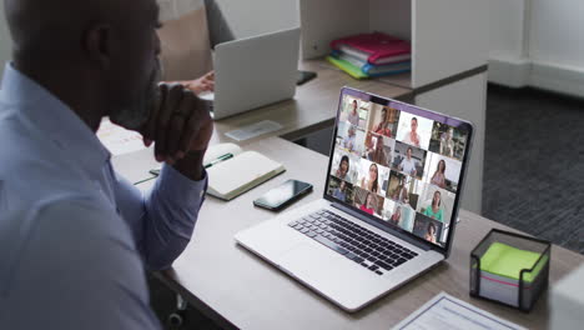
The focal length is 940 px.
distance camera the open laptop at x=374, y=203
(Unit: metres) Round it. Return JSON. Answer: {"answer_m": 1.86}
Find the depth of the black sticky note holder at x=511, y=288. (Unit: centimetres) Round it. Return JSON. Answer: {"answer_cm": 163}
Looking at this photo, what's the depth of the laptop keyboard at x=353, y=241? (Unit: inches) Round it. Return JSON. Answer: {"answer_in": 72}
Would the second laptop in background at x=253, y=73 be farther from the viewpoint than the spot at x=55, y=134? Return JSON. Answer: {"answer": true}
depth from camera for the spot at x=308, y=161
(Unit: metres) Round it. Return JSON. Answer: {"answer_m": 2.24}
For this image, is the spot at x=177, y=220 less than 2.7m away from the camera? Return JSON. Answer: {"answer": true}
